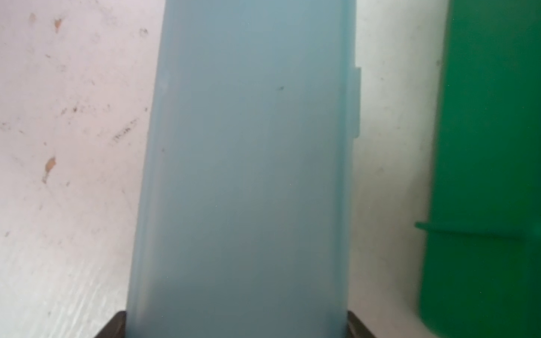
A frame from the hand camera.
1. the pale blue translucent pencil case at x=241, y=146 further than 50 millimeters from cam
Yes
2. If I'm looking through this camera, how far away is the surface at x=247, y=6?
109 millimeters
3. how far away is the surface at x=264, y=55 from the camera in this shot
110 millimeters
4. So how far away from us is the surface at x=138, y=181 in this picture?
102 millimeters
